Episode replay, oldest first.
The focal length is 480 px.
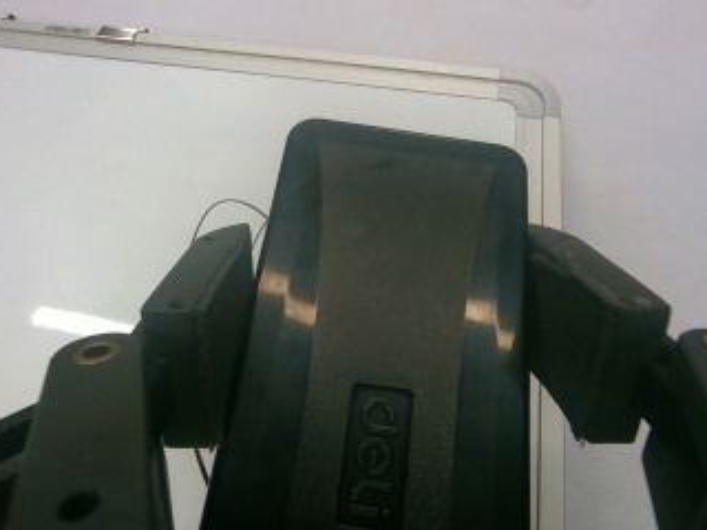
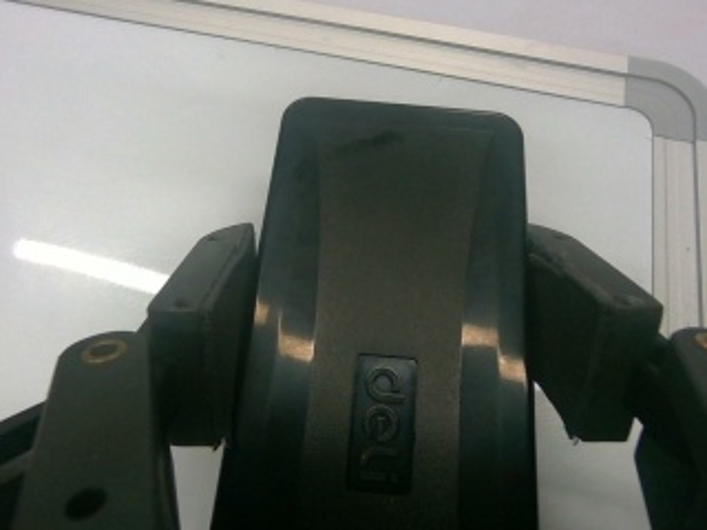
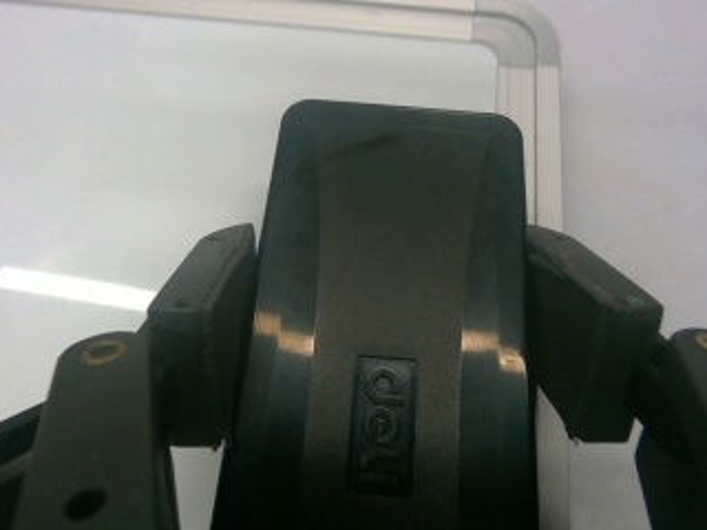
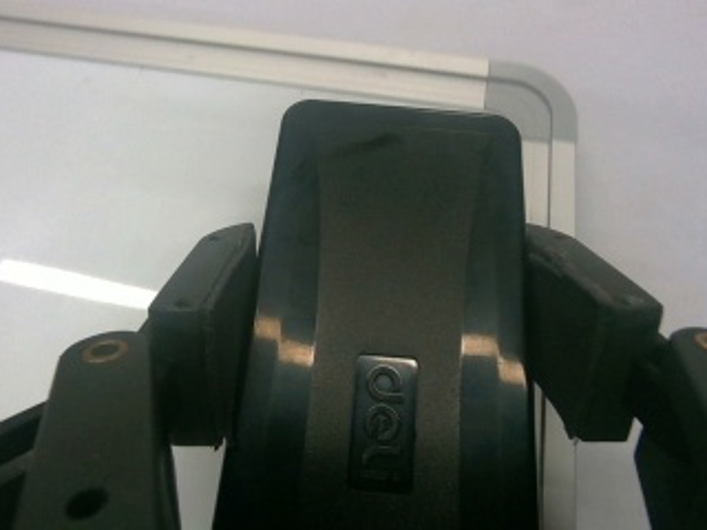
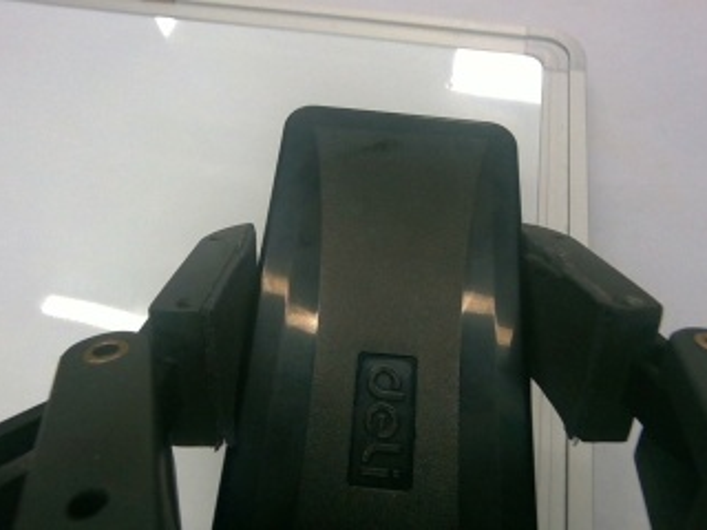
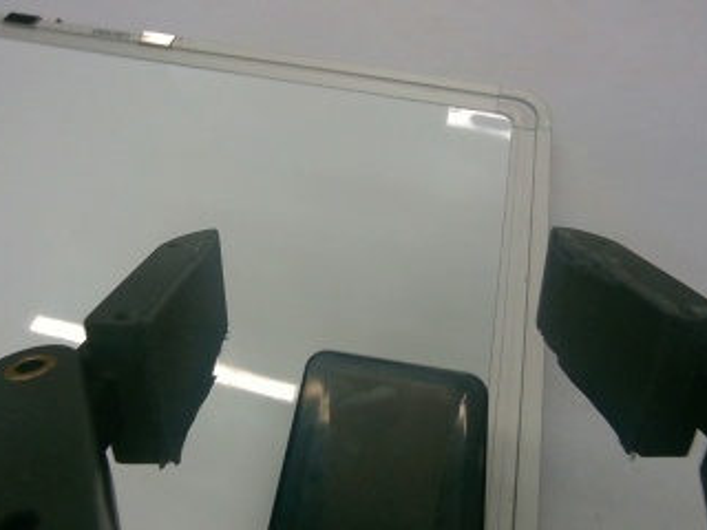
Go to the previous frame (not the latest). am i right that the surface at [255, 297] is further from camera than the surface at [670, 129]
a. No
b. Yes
a
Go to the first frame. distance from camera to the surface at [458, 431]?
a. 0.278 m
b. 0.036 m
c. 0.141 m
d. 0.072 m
d
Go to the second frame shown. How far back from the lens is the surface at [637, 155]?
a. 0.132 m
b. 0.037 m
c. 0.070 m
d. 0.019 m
a
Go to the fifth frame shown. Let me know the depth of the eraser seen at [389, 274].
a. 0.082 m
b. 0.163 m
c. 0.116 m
a
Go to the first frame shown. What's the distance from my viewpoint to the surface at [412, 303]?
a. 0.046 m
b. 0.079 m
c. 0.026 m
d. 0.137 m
b
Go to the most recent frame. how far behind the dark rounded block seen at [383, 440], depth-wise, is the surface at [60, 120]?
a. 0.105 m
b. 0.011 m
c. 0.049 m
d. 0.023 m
a
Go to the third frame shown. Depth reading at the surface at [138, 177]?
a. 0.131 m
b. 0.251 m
a
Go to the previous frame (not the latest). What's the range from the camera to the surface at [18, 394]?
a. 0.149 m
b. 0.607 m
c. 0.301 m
a
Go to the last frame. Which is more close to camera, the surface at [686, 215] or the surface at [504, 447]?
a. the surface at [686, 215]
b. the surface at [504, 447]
b
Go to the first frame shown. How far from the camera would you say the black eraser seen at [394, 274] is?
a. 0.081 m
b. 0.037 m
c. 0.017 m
a
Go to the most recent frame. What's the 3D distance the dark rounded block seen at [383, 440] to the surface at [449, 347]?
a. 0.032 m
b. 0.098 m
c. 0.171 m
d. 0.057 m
d
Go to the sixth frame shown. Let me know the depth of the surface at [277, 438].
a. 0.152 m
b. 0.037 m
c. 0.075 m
a
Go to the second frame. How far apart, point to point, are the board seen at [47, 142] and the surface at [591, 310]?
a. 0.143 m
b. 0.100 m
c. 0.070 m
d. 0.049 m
a
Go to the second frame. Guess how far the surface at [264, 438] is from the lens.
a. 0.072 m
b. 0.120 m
a
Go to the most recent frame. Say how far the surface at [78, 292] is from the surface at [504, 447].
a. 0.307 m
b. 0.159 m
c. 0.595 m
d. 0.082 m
b
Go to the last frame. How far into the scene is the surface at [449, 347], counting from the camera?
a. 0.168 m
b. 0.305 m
a
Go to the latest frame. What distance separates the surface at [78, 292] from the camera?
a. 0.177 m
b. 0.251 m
a
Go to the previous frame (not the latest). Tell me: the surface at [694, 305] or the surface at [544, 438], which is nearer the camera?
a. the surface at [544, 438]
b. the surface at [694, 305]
a
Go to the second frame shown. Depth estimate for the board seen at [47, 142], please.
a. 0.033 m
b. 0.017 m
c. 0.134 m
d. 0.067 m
c
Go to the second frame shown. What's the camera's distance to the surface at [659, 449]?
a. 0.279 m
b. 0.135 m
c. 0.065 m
c
